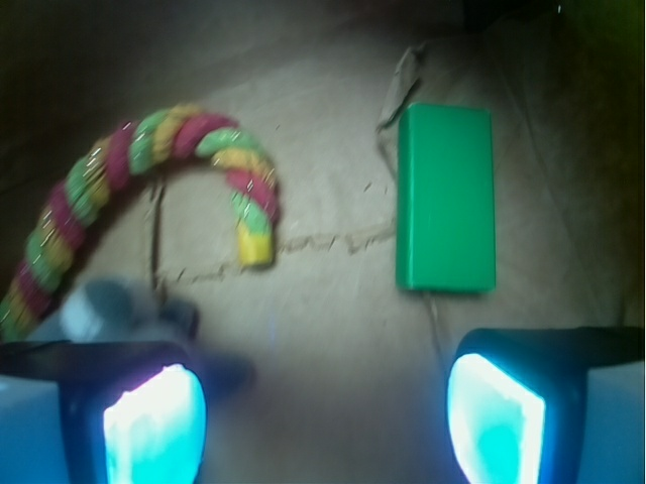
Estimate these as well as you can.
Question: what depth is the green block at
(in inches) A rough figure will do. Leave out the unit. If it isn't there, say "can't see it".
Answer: 4

